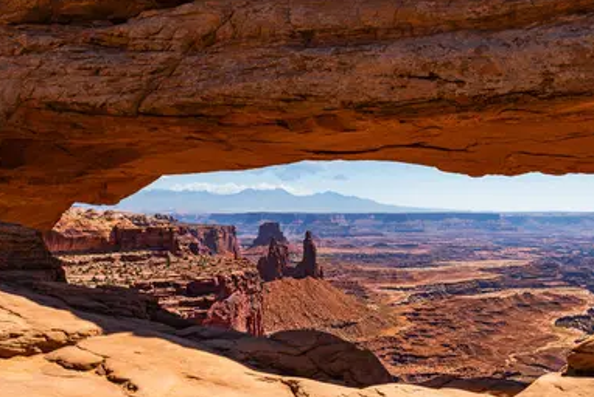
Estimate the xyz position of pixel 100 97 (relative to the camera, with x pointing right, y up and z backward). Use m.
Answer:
(-5.16, 2.66, -14.72)

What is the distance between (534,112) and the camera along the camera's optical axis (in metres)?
13.0

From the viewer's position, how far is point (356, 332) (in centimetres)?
6800

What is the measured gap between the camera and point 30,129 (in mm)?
15935

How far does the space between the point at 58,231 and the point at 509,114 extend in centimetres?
5174

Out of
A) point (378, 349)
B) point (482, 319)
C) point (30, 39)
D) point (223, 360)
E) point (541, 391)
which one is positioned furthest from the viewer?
point (482, 319)

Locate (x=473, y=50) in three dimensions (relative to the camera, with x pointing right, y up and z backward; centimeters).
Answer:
(403, 337, -1254)

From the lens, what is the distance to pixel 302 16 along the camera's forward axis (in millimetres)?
13914

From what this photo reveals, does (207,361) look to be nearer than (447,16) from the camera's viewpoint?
Yes

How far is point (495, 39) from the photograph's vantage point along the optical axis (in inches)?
495

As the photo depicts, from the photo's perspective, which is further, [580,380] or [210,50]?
[210,50]

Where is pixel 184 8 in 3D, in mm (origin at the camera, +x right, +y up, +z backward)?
(-3025, 5107, -14993)

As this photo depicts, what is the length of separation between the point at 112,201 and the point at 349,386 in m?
15.7

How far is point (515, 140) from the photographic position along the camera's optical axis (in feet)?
51.1

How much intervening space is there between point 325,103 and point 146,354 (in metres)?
6.89

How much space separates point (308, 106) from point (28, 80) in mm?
7836

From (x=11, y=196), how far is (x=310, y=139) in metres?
12.2

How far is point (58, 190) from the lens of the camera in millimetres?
21074

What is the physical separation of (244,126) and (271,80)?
1913 millimetres

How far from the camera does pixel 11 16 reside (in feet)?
53.4

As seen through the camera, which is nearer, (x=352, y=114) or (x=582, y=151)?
(x=352, y=114)

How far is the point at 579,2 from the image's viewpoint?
1252 cm

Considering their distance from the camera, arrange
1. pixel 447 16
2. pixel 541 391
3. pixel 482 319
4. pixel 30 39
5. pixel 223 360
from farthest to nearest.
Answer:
pixel 482 319 > pixel 30 39 > pixel 447 16 > pixel 223 360 > pixel 541 391
